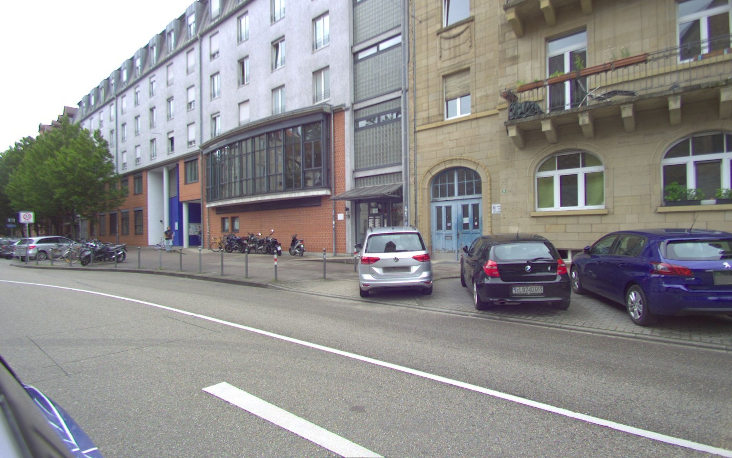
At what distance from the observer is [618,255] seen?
22.6ft

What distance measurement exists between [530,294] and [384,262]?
3078 millimetres

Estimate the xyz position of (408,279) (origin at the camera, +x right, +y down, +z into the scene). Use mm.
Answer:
(1063, 1119, 8419)

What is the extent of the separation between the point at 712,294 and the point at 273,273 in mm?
12010

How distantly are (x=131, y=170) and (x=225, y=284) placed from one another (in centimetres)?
3129

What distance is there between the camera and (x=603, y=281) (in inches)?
286

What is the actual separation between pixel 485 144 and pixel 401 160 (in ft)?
13.6

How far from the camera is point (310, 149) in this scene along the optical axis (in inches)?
930

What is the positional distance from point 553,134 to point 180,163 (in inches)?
1090

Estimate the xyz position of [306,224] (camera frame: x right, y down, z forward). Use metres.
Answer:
(-2.89, -0.17, 20.50)

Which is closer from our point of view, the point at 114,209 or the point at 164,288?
the point at 164,288

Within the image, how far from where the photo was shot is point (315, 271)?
557 inches

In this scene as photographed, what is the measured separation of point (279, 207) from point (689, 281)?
1921 cm

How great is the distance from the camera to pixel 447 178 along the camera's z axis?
1747 cm

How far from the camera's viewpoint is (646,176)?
34.8 feet

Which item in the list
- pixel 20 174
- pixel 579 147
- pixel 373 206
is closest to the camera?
pixel 579 147

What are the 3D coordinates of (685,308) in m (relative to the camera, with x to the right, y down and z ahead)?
(4.57, 1.11, 5.35)

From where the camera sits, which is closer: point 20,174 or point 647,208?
point 647,208

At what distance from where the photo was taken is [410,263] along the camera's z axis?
8.48 meters

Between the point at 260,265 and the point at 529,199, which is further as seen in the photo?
the point at 260,265

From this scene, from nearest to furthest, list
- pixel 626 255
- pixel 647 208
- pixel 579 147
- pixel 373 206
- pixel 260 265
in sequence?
pixel 626 255
pixel 647 208
pixel 579 147
pixel 260 265
pixel 373 206

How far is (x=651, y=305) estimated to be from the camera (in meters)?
5.80

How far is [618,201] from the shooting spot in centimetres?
1103
